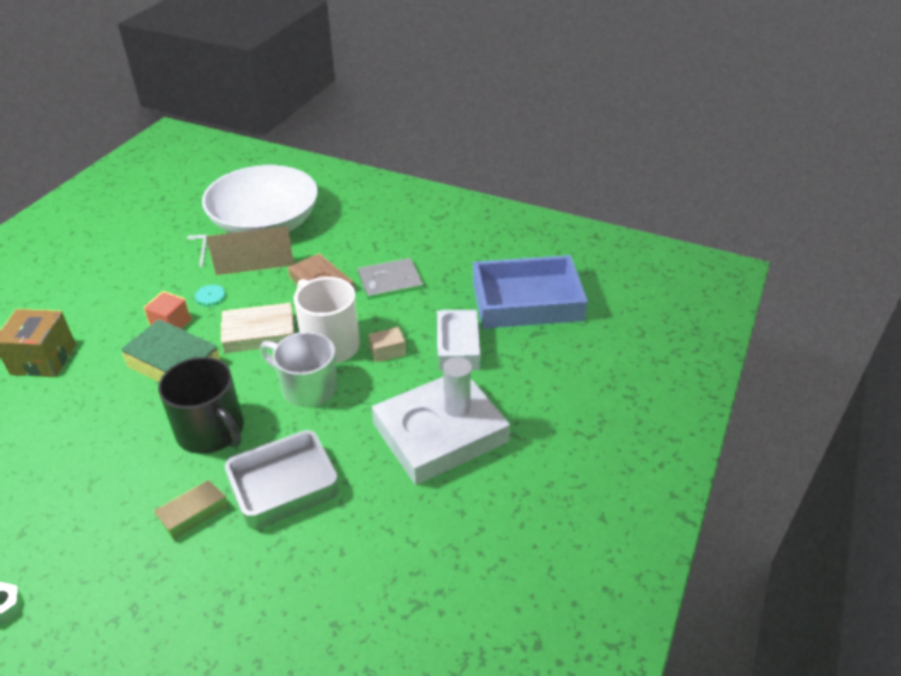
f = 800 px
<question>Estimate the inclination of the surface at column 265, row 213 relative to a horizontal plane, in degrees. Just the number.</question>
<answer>1</answer>
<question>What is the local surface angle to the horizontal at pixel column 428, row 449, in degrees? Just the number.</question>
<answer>0</answer>
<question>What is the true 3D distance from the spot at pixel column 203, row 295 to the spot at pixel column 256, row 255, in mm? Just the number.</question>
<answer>100</answer>
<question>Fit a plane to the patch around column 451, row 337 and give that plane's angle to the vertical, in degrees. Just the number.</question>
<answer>90</answer>
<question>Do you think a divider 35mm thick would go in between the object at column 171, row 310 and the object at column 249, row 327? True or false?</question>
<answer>true</answer>
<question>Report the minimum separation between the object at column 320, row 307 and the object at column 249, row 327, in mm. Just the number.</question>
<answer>11</answer>
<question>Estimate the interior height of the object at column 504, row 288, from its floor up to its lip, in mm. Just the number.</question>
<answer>30</answer>
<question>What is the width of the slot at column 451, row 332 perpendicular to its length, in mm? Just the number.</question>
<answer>27</answer>
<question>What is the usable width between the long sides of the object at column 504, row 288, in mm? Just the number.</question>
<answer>95</answer>
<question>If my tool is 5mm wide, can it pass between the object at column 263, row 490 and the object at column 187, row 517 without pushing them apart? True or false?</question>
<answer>true</answer>
